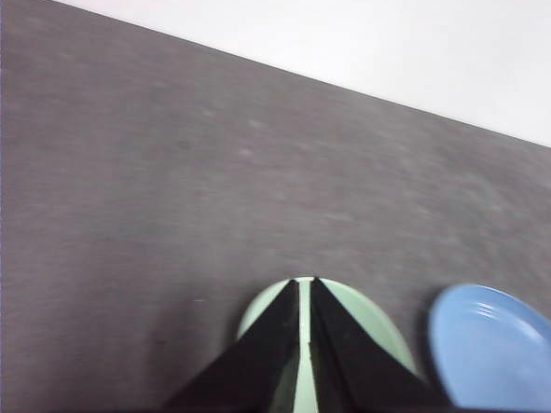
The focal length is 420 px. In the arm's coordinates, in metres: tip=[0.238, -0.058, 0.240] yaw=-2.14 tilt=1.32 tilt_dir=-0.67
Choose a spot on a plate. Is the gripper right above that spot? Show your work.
Plate: at (504, 347)
Going straight down, the gripper lands: below the image
Offset right in the image ≈ 0.304 m
Offset up in the image ≈ 0.185 m
Image right, in the arm's axes = (cos(yaw), sin(yaw)) = (cos(-2.14), sin(-2.14)) = (-0.539, -0.842)
Image up, in the arm's axes = (-sin(yaw), cos(yaw)) = (0.842, -0.539)
Move = offset right × image right + offset up × image up = 0.304 × (-0.539, -0.842) + 0.185 × (0.842, -0.539) = (-0.008, -0.356) m
Goal = tip + move = (0.238, -0.058) + (-0.008, -0.356) = (0.230, -0.414) m
Length of the move = √((-0.008)² + (-0.356)²) = 0.356 m
Lined up (within 0.02 m)? 0.356 ≥ 0.02, so no
